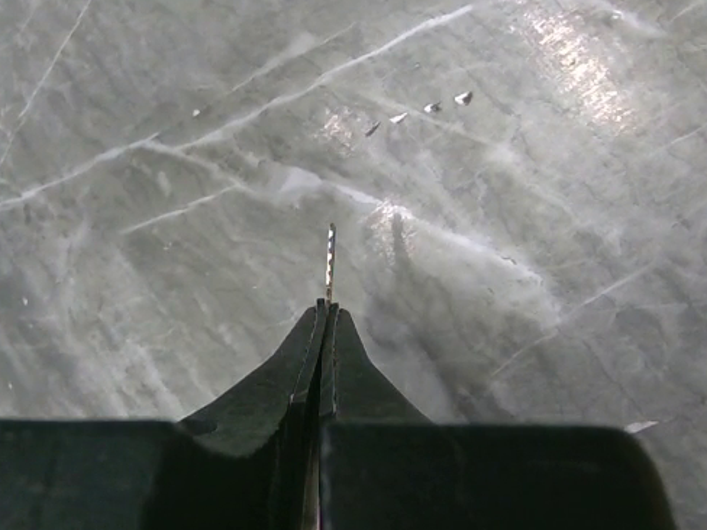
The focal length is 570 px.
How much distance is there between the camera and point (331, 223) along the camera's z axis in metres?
0.182

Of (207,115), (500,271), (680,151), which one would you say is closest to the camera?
(680,151)

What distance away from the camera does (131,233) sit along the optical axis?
219 millimetres

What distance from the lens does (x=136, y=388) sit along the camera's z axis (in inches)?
9.00

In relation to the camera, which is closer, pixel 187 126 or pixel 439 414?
pixel 439 414

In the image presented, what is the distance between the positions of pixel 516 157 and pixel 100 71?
160mm

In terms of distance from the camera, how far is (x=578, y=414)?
0.158 m

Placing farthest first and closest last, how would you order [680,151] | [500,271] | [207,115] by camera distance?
[207,115] > [500,271] > [680,151]

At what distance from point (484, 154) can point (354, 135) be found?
4.1 centimetres

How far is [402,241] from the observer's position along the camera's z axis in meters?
0.173

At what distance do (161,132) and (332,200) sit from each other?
7.4 cm

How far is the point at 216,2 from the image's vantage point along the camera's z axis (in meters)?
0.189

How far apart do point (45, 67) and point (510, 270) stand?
19.9 centimetres

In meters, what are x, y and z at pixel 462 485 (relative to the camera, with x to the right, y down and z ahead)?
(0.006, 0.012, 0.032)

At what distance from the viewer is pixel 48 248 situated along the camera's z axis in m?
0.240

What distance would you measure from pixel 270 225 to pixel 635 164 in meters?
0.111

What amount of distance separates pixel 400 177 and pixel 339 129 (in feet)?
0.082

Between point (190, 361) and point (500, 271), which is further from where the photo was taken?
point (190, 361)

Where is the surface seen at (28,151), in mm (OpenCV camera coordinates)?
(-138, -48, 237)

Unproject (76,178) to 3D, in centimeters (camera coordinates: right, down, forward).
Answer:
(-11.2, -3.5, 22.8)

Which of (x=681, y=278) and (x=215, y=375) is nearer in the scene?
(x=681, y=278)

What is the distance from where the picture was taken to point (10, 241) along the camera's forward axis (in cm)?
25.0

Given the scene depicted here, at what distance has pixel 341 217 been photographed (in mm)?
180
